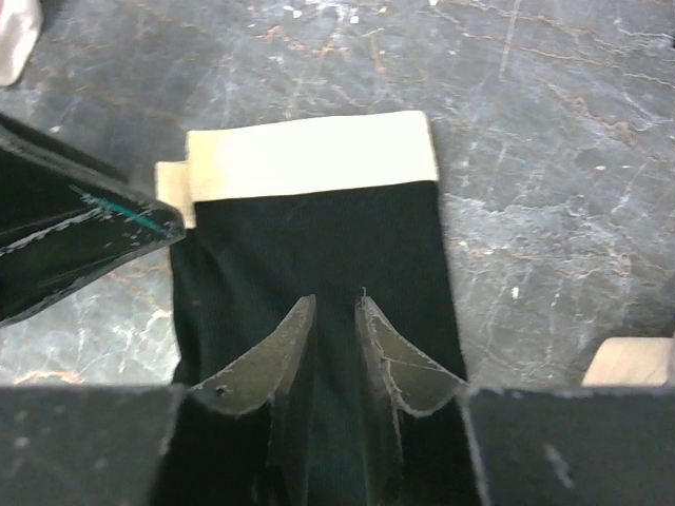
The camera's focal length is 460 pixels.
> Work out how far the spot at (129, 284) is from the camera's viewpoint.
~252 mm.
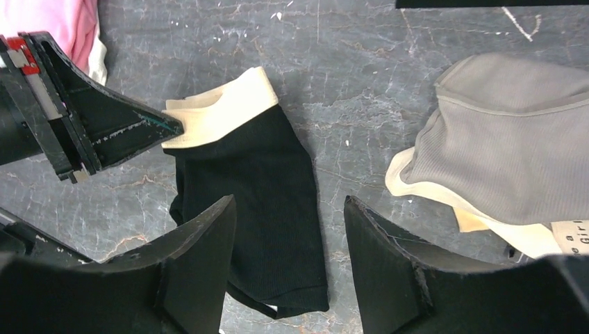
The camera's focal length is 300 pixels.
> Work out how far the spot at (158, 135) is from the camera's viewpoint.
~267 mm.
